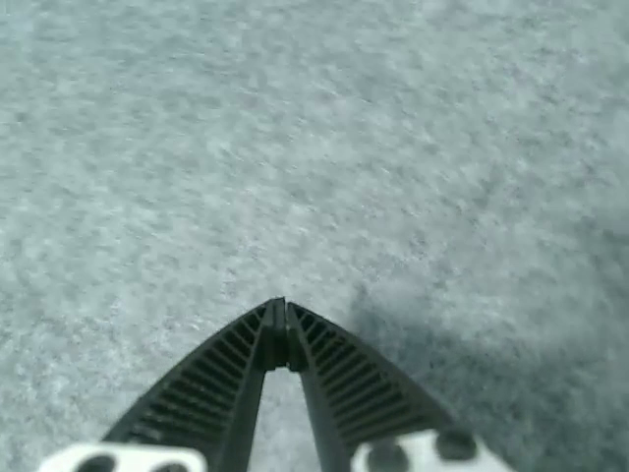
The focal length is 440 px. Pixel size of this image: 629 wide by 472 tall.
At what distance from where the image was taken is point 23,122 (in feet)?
0.739

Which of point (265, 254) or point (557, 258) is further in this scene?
point (265, 254)

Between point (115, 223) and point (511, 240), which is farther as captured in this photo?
point (115, 223)

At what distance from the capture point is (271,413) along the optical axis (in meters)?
0.153

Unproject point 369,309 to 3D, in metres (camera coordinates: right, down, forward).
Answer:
(0.020, 0.026, 0.159)

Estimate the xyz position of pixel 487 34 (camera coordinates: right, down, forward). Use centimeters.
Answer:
(7.3, -8.4, 18.6)

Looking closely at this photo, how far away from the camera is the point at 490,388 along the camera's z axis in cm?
14.2

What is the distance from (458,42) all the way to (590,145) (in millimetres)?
67

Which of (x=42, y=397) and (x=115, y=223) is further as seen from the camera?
(x=115, y=223)

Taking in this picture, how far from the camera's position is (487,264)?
156 millimetres

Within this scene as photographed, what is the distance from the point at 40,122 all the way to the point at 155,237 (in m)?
0.097

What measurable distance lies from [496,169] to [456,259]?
0.126 ft

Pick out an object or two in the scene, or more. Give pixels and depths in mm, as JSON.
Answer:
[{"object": "grey carpet", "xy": [393, 147], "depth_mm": 178}]

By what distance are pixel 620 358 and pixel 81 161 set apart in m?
0.229

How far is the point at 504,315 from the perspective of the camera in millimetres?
149

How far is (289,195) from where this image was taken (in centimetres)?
18.1

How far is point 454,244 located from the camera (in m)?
0.160

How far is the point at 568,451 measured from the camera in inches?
5.21
